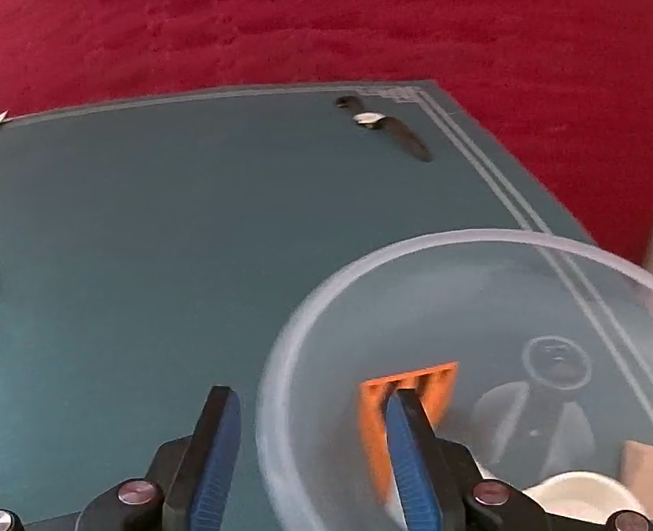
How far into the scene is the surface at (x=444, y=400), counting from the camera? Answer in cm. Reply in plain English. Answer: The estimated depth of the surface at (x=444, y=400) from the camera is 17.8 cm.
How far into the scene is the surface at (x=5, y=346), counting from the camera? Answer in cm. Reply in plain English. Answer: The estimated depth of the surface at (x=5, y=346) from the camera is 23.3 cm.
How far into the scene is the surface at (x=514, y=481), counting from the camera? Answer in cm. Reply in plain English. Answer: The estimated depth of the surface at (x=514, y=481) from the camera is 17.0 cm.
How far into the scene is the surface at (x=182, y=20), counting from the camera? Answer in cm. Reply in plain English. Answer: The estimated depth of the surface at (x=182, y=20) from the camera is 58.2 cm.
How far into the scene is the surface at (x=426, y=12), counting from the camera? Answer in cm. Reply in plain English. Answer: The estimated depth of the surface at (x=426, y=12) from the camera is 59.2 cm.
